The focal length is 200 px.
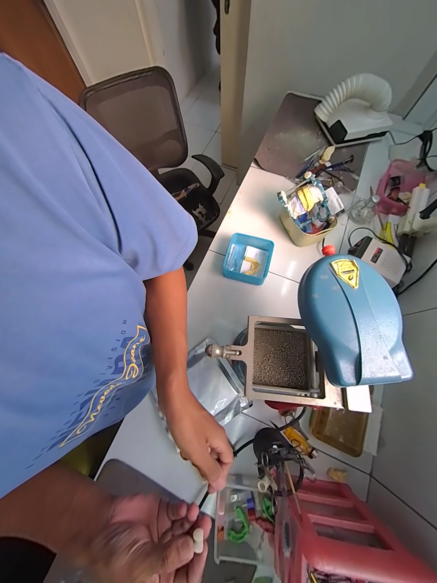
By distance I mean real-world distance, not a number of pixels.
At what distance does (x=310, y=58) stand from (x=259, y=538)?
1.73 m

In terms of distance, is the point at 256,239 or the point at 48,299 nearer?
the point at 48,299

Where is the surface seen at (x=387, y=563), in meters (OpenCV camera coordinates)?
(0.233, 0.376, 0.270)

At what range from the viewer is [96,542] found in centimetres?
21.5

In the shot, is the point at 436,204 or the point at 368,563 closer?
the point at 368,563

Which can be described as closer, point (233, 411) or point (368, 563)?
point (368, 563)

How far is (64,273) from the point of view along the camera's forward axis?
0.466 feet

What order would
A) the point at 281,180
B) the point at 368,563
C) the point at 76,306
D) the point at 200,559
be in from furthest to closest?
1. the point at 281,180
2. the point at 368,563
3. the point at 200,559
4. the point at 76,306

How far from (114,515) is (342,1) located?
1.60 meters

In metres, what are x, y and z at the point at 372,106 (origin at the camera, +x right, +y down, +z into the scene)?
(0.539, -0.647, 0.682)

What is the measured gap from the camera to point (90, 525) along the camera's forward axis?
0.23 m

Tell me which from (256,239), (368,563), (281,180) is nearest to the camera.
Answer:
(368,563)

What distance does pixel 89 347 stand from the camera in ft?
0.57

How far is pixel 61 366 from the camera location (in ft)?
0.52

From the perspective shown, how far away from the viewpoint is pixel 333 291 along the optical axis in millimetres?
292

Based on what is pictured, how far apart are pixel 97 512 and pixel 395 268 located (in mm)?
761

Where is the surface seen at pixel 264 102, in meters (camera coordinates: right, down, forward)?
(0.263, -1.075, 1.113)

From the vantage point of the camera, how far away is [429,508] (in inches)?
15.01

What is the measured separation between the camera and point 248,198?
72.8 cm

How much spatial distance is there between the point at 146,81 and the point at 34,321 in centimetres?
119.8

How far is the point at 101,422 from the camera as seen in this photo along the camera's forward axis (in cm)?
31.6

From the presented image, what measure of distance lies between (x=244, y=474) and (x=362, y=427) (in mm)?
293

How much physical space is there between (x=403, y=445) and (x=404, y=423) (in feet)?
0.20
